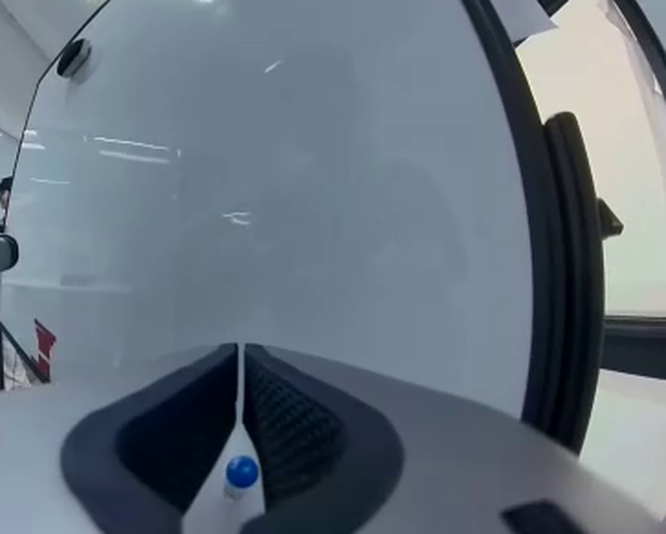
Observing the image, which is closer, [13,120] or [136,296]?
[136,296]

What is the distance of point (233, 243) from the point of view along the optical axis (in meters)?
0.211

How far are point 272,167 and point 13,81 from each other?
12.961ft

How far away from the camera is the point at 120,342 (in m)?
0.252

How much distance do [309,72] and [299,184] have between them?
97mm

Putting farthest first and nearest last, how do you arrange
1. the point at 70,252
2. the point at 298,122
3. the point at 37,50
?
the point at 37,50 → the point at 70,252 → the point at 298,122

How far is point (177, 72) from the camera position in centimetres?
23.5

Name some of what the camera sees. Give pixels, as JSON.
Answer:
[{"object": "marker", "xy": [241, 474]}]

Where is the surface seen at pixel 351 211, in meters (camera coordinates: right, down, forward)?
(0.013, -0.036, 0.186)

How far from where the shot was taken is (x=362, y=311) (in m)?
0.185

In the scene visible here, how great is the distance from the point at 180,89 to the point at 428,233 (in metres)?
0.291

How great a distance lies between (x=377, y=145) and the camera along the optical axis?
18.0 centimetres

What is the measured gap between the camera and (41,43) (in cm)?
124.1

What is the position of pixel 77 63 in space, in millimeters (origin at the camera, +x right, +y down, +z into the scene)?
(-545, -451, 326)

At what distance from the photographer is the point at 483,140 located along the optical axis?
162 mm

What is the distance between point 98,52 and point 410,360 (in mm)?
716

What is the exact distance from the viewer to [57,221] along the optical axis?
317mm

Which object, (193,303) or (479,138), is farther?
(193,303)
